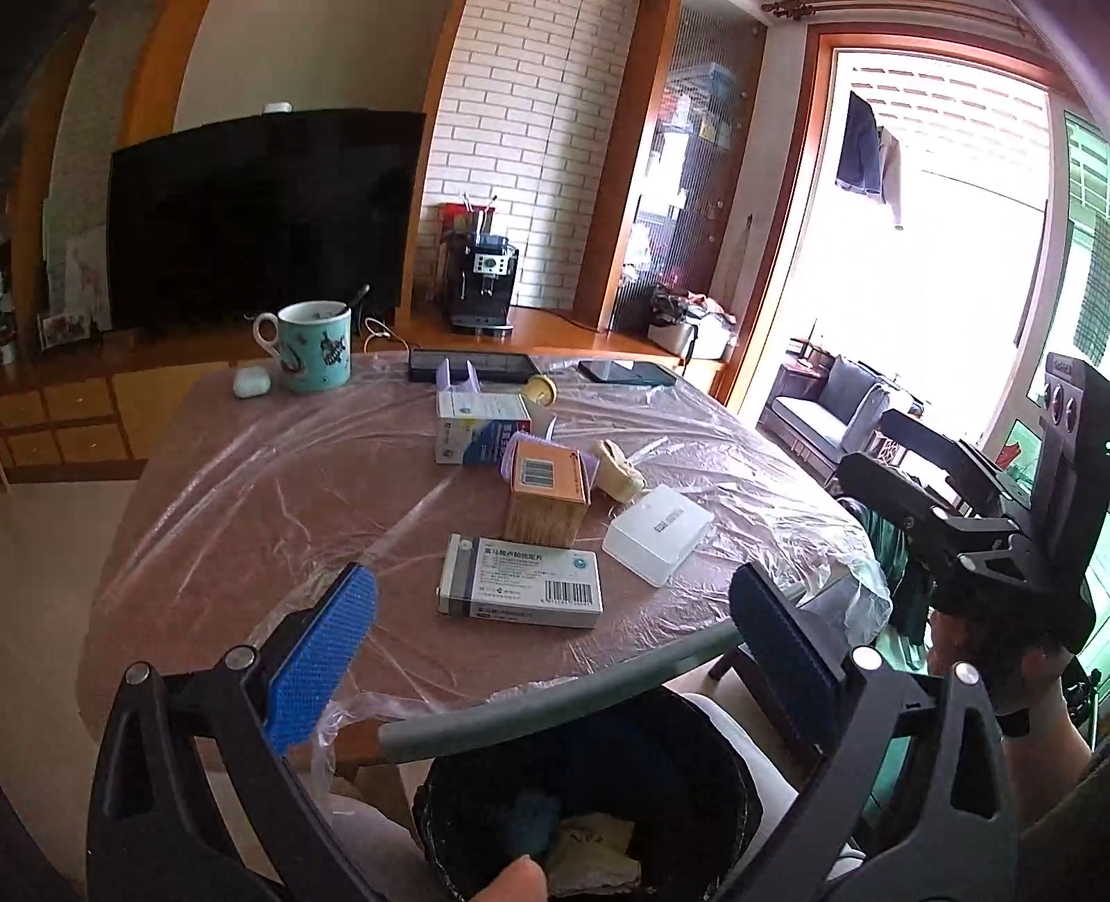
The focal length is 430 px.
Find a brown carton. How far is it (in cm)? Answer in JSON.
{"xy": [545, 497], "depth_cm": 25.1}
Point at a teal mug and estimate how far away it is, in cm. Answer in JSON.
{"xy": [313, 347], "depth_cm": 37.5}
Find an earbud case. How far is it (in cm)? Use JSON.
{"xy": [250, 382], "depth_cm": 36.9}
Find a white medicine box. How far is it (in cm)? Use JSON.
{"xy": [521, 581], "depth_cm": 24.1}
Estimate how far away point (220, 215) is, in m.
0.91
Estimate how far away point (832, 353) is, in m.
2.62
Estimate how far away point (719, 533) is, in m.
0.34
